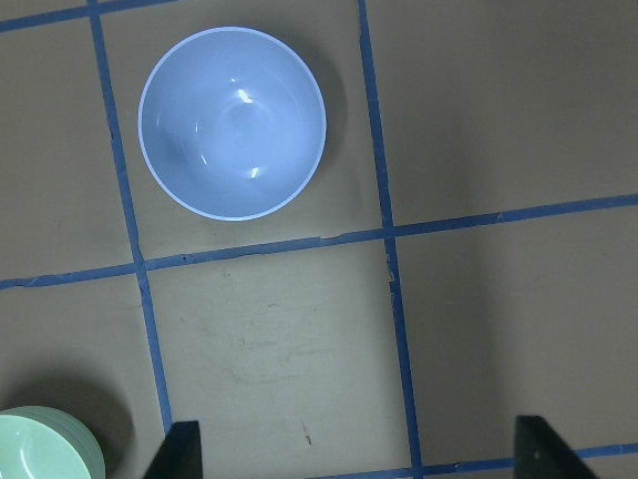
How far apart, point to point, are pixel x=383, y=445 and pixel x=511, y=177? (in centimeters) Digits only. -> 28.4
Now find how far pixel x=469, y=445 is from pixel x=450, y=445. (in centimeters) Digits only. -> 1.8
How far into the scene is pixel x=331, y=61, counting from the camera? (in centimeters) Digits only. -> 46.6
Guess how far pixel x=450, y=445 is from the lens. (in centimeters) Digits only. -> 50.1
how far apart pixel x=273, y=215 and pixel x=436, y=263
(in centimeters) Digits only. -> 16.0
